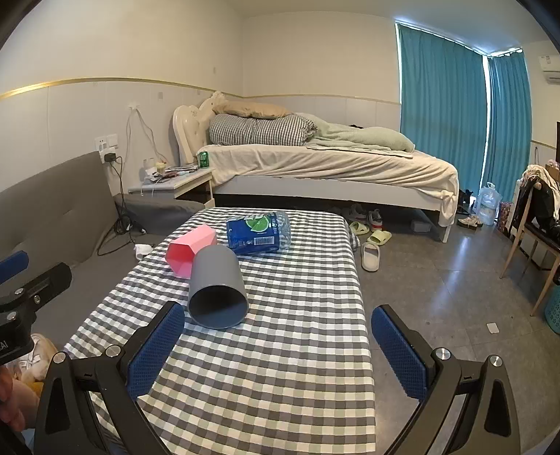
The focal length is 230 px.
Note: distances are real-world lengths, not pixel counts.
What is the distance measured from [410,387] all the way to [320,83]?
3141 millimetres

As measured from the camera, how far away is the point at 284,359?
8.38 inches

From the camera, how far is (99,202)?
2.737ft

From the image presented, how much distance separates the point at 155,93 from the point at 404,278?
6.677 ft

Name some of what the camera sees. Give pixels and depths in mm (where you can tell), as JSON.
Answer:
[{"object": "checked tablecloth", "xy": [279, 359], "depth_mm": 214}, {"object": "grey cup", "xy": [215, 286]}, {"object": "bed", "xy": [334, 165], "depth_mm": 1445}, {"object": "grey sofa", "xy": [53, 212]}, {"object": "pink hexagonal cup", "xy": [190, 250], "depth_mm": 326}, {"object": "chair", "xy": [538, 227]}]

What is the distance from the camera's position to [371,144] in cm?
179.0

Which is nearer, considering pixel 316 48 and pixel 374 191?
pixel 374 191

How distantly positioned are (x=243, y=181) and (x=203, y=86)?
117.3cm

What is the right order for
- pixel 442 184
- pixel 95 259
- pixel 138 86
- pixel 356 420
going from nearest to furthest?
1. pixel 356 420
2. pixel 95 259
3. pixel 138 86
4. pixel 442 184

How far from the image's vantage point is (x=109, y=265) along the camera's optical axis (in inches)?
27.41

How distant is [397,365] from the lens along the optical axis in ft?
0.241

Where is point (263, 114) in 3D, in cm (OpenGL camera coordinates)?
(-13.8, 93.7, -170.1)

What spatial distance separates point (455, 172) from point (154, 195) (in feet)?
6.514

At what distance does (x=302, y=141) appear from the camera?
165.5 cm

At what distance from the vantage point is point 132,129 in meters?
1.104

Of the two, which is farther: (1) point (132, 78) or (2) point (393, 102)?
(2) point (393, 102)

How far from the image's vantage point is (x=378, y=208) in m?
1.747

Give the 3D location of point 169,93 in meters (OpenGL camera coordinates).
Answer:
(-0.850, 1.050, -1.359)
